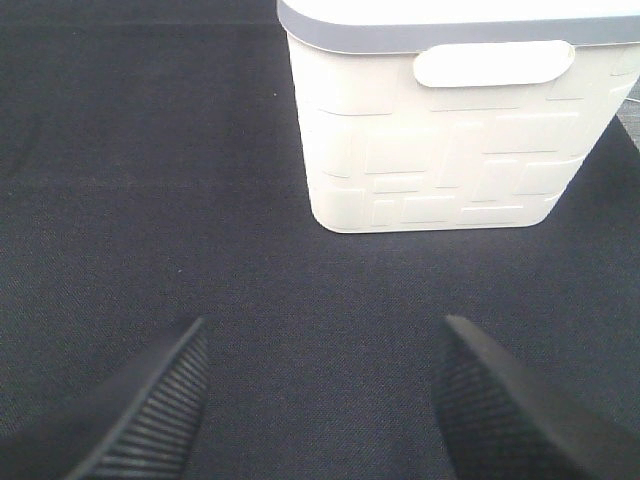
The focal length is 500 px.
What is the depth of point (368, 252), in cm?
43.9
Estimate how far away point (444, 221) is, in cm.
43.7
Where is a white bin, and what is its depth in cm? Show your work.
Pixel: (449, 130)
Edges: (298, 117), (613, 117)
Span in pixels = 613 - 298 = 315 px
Real span: about 21.2 cm
Distance = focal length * real span / span in pixels = 500 * 21.2 / 315 = 33.7 cm
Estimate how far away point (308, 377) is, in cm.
37.0
